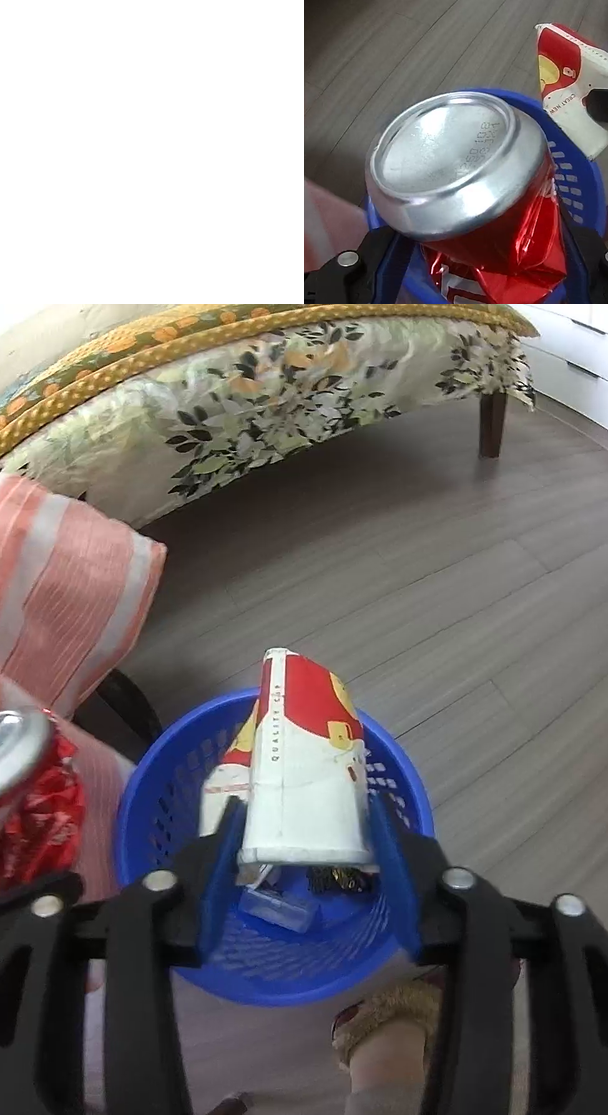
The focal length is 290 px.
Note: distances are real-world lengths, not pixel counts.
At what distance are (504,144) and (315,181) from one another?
1.845 feet

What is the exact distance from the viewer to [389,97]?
24.38 inches

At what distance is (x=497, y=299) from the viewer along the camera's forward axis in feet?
0.229

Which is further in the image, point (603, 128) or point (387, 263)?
point (603, 128)

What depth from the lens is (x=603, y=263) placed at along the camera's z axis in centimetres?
6.7

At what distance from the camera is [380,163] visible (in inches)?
3.32

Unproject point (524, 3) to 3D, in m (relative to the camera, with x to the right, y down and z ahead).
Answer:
(0.201, -0.450, 0.761)

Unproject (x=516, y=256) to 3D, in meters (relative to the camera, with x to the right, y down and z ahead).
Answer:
(0.016, 0.028, 0.073)

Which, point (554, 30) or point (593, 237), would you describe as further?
point (554, 30)

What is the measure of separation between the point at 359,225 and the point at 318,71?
21.03 inches

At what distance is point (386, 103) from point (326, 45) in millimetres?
260

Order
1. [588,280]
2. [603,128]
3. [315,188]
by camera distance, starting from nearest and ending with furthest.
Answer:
1. [588,280]
2. [603,128]
3. [315,188]

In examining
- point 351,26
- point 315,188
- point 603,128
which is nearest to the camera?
point 603,128

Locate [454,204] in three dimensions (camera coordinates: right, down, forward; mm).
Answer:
(0, 13, 69)

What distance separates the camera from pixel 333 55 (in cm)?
65.3

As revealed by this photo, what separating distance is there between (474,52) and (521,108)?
1.303 feet

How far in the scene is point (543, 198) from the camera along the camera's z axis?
0.079m

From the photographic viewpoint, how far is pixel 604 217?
274 millimetres

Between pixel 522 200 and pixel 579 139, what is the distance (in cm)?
9.7

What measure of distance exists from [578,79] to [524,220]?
0.109 m

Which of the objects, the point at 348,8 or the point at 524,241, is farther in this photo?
the point at 348,8

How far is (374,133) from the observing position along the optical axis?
23.14 inches

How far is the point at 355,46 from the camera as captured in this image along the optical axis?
66.6 centimetres
